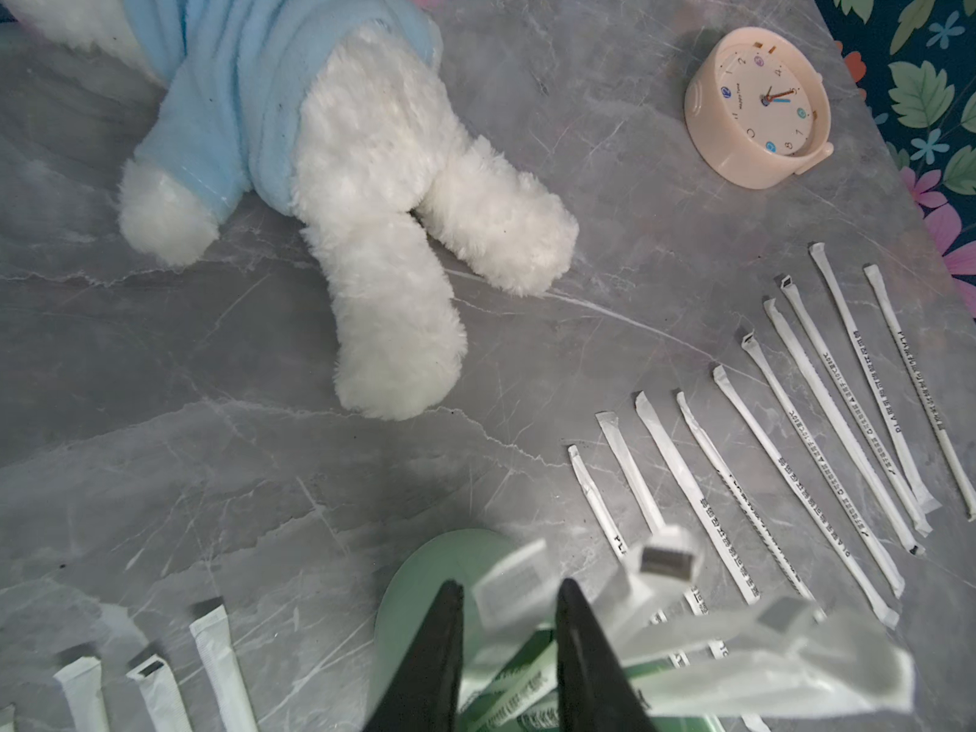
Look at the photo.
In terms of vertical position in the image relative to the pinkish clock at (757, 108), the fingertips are further down.
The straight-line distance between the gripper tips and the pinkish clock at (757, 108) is 0.43 m.
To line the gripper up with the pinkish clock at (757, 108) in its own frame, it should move 0.21 m to the right and 0.12 m up.
